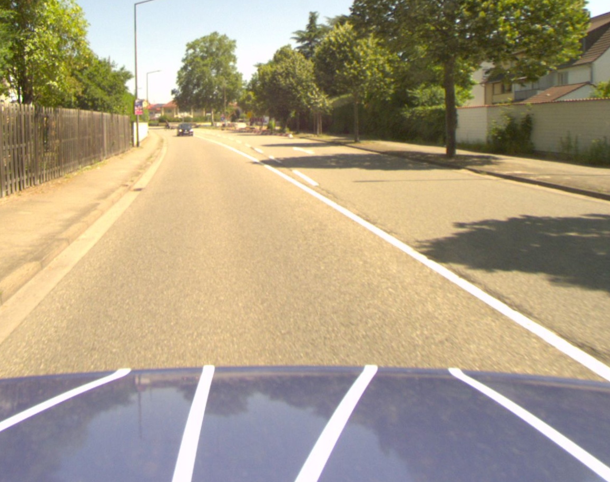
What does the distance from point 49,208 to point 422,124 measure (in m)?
23.7

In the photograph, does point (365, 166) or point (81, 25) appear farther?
point (365, 166)

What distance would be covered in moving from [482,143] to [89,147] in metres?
16.9

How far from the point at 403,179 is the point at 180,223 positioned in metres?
9.23

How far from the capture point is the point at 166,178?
1372 cm

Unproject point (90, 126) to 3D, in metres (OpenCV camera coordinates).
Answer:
(-7.20, -3.64, 14.68)

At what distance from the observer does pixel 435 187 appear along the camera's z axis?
1359cm

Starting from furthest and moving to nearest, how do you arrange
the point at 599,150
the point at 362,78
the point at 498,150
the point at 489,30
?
the point at 362,78, the point at 498,150, the point at 599,150, the point at 489,30

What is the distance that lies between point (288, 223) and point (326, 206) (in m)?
1.89

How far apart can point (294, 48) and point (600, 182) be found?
51974mm

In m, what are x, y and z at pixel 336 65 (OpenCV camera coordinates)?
(1.79, -10.06, 27.22)

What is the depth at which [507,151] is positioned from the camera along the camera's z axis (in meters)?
19.8

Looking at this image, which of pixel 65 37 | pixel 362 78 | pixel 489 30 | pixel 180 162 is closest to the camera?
pixel 65 37

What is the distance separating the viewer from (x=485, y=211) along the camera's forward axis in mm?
10230

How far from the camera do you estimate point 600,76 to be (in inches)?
1699

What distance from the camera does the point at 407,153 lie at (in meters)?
26.9

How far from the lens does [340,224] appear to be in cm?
866

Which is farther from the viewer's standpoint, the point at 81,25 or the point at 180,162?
the point at 180,162

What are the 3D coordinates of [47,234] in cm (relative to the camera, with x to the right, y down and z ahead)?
(-376, -4, 658)

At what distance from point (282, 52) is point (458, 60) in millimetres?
49346

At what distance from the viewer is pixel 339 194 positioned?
39.5ft

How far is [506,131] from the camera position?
2063cm

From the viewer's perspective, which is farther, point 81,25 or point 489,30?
point 489,30
